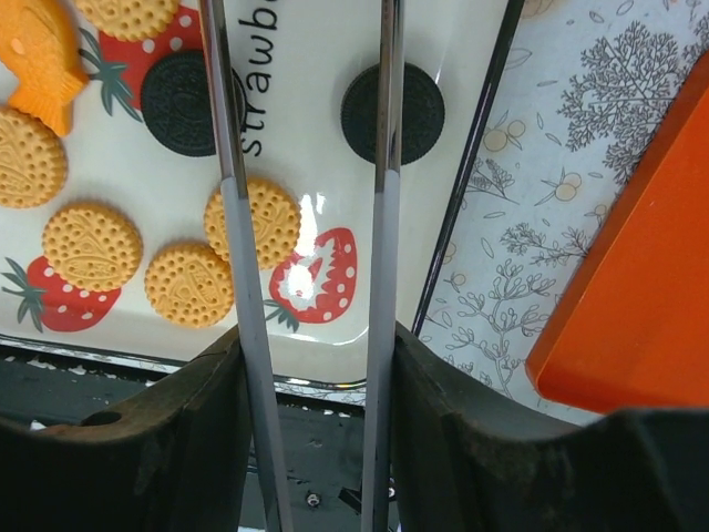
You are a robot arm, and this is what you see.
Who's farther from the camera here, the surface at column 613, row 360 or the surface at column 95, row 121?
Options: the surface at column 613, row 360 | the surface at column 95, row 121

the surface at column 613, row 360

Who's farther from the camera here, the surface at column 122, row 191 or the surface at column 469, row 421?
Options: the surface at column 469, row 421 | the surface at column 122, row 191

the surface at column 122, row 191

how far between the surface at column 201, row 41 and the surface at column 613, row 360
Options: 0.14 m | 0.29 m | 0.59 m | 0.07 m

0.29 m

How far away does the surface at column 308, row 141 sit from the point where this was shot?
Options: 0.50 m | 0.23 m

0.23 m

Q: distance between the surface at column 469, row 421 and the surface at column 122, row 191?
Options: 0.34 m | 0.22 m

0.22 m

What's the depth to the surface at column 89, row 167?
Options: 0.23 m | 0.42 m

0.23 m

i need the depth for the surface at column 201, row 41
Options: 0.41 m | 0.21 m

0.21 m

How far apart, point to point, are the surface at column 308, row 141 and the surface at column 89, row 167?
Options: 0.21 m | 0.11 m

0.11 m

